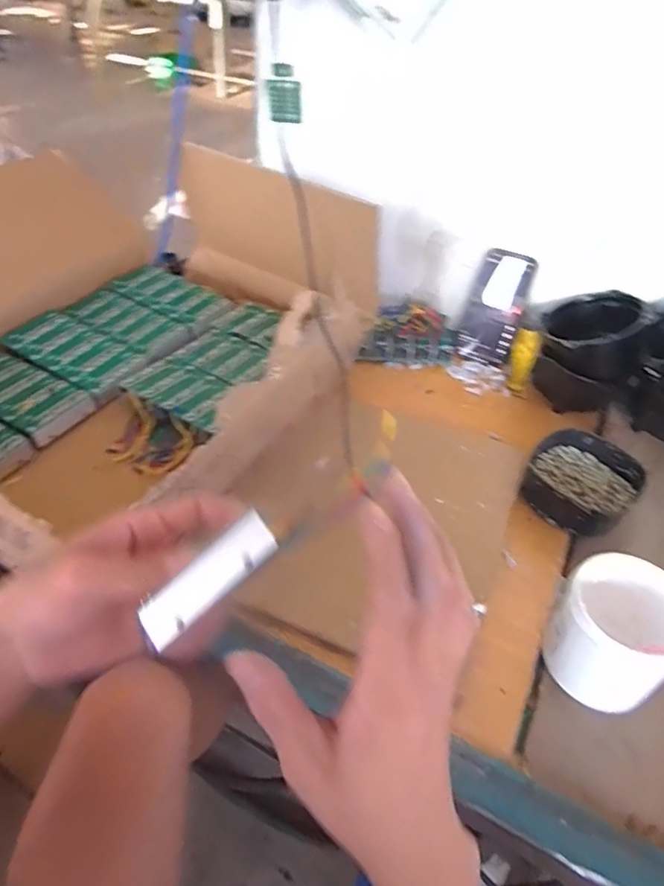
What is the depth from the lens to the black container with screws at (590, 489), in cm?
62.6
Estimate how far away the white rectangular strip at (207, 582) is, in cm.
26.8
